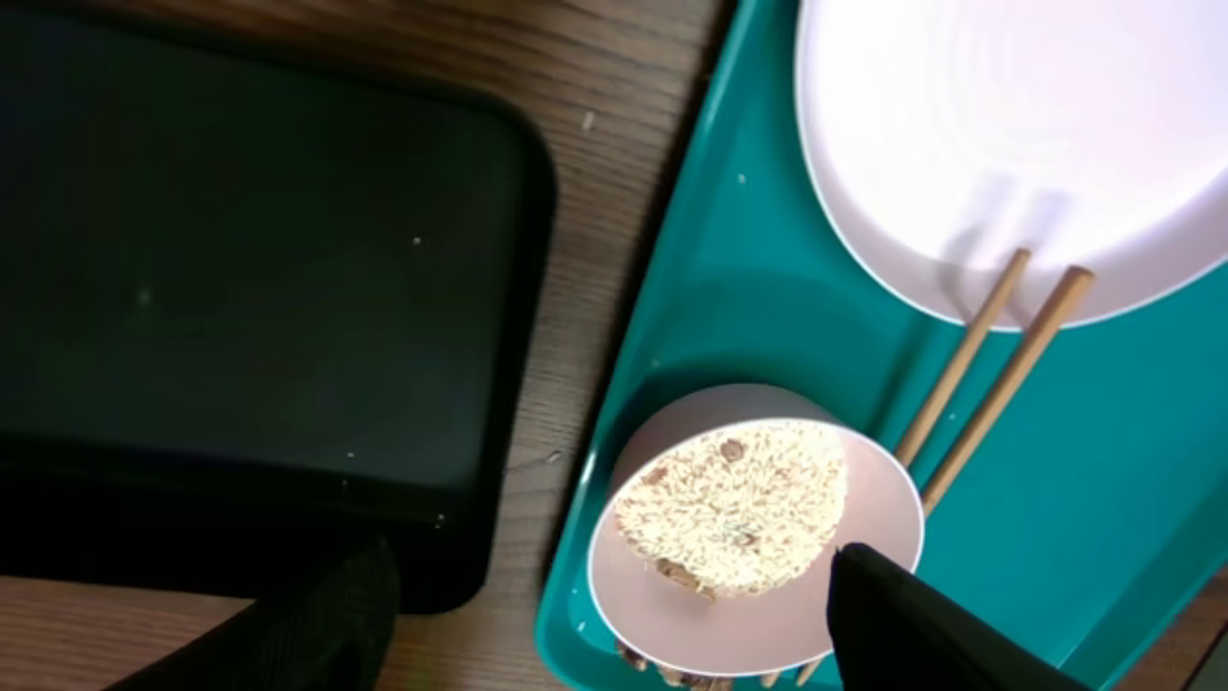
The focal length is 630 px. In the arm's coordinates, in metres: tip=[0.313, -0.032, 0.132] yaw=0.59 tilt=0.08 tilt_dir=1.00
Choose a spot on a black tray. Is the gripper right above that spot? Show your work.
Black tray: at (279, 212)
Spot straight below the gripper: (583, 281)
Offset right in the image ≈ -0.099 m
Offset up in the image ≈ 0.027 m
Image right, in the arm's axes = (cos(yaw), sin(yaw)) = (cos(0.59), sin(0.59)) = (0.831, 0.556)
Image up, in the arm's axes = (-sin(yaw), cos(yaw)) = (-0.556, 0.831)
Move = offset right × image right + offset up × image up = -0.099 × (0.831, 0.556) + 0.027 × (-0.556, 0.831) = (-0.097, -0.033) m
New position = tip + move = (0.313, -0.032) + (-0.097, -0.033) = (0.216, -0.065) m
Length of the move = √((-0.097)² + (-0.033)²) = 0.102 m
Lined up (within 0.02 m)? 0.102 ≥ 0.02, so no
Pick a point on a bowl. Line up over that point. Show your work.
Bowl: at (735, 636)
Spot straight below the gripper: (583, 281)
Offset right in the image ≈ 0.060 m
Offset up in the image ≈ -0.141 m
Image right, in the arm's axes = (cos(yaw), sin(yaw)) = (cos(0.59), sin(0.59)) = (0.831, 0.556)
Image up, in the arm's axes = (-sin(yaw), cos(yaw)) = (-0.556, 0.831)
Move = offset right × image right + offset up × image up = 0.060 × (0.831, 0.556) + (-0.141) × (-0.556, 0.831) = (0.128, -0.084) m
New position = tip + move = (0.313, -0.032) + (0.128, -0.084) = (0.441, -0.116) m
Length of the move = √(0.128² + (-0.084)²) = 0.153 m
Lined up already (within 0.02 m)? 0.153 ≥ 0.02, so no
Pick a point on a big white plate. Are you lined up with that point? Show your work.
Big white plate: at (1012, 121)
Spot straight below the gripper: (583, 281)
Offset right in the image ≈ 0.140 m
Offset up in the image ≈ 0.057 m
Image right, in the arm's axes = (cos(yaw), sin(yaw)) = (cos(0.59), sin(0.59)) = (0.831, 0.556)
Image up, in the arm's axes = (-sin(yaw), cos(yaw)) = (-0.556, 0.831)
Move = offset right × image right + offset up × image up = 0.140 × (0.831, 0.556) + 0.057 × (-0.556, 0.831) = (0.085, 0.125) m
New position = tip + move = (0.313, -0.032) + (0.085, 0.125) = (0.398, 0.093) m
Length of the move = √(0.085² + 0.125²) = 0.151 m
Lined up (within 0.02 m)? 0.151 ≥ 0.02, so no
